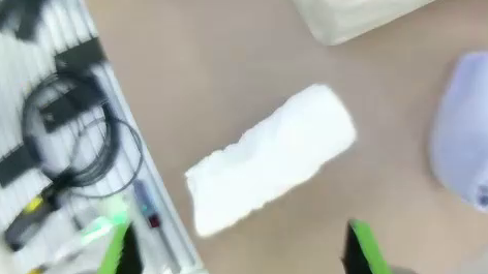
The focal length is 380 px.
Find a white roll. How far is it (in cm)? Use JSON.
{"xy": [279, 153], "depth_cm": 41.3}
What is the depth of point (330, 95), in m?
0.418
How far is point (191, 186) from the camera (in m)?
0.434
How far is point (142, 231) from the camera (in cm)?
63.9
